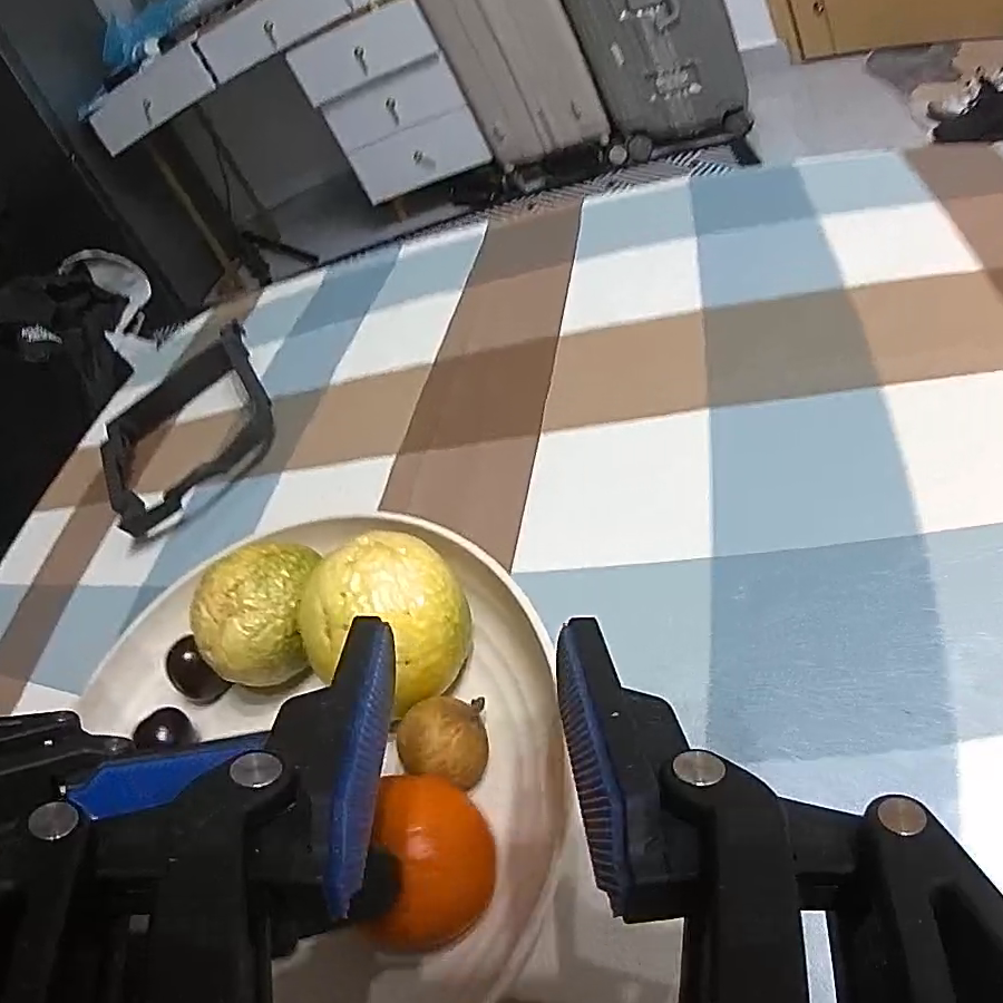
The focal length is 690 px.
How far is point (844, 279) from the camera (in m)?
0.263
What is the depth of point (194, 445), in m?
0.401
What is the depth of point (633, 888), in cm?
6.3
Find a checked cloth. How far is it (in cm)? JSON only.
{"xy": [896, 465], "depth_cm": 19.3}
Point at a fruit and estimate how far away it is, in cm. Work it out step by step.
Position in the image: (388, 576)
Edges: (343, 545), (425, 697)
Apparent span = sqrt((425 - 343)^2 + (697 - 545)^2) = 173 px
Physical span ≈ 4.9 cm
Distance from the camera = focal length * physical span / apparent span = 690 * 4.9 / 173 = 19.5 cm
